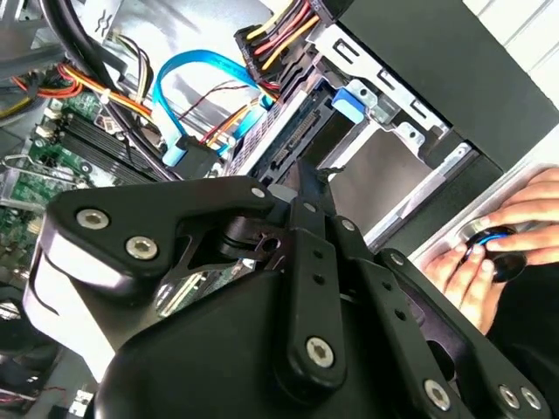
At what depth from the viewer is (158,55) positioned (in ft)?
0.986

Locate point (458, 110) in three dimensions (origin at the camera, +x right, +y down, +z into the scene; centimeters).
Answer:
(8.3, -4.5, 15.8)

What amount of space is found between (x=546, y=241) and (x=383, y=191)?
0.228 metres

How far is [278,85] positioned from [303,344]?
18.3 cm

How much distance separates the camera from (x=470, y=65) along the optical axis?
0.484ft

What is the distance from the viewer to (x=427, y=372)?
70 mm

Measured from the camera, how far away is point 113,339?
0.066 m

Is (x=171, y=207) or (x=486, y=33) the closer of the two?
(x=171, y=207)

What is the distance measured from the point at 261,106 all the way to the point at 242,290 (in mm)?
182

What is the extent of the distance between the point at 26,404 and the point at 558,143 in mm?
561

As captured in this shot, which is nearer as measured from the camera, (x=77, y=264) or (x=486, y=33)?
(x=77, y=264)

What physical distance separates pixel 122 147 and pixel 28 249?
0.587ft

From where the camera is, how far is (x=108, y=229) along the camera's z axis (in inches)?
2.82

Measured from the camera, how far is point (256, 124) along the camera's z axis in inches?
9.69

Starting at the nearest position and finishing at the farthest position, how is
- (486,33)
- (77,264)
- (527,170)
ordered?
1. (77,264)
2. (486,33)
3. (527,170)

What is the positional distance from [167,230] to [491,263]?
398 millimetres

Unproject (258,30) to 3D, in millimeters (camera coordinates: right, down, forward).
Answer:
(-9, -77, 150)

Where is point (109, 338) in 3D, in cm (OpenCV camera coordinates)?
(-3.2, 2.5, 6.6)

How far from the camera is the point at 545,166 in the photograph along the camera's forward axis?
0.366 m

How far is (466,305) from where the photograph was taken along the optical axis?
0.388 meters

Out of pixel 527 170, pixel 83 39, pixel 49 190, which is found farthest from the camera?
pixel 527 170

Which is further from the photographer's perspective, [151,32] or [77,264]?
[151,32]

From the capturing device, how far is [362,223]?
25.1 cm
